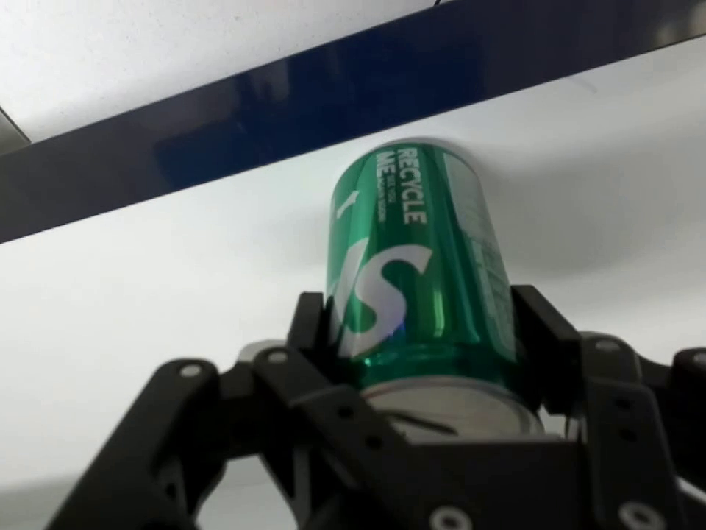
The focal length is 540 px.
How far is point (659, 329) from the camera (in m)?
0.290
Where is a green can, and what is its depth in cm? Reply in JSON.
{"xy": [421, 326], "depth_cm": 13.1}
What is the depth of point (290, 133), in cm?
20.8
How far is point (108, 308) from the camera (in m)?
0.259
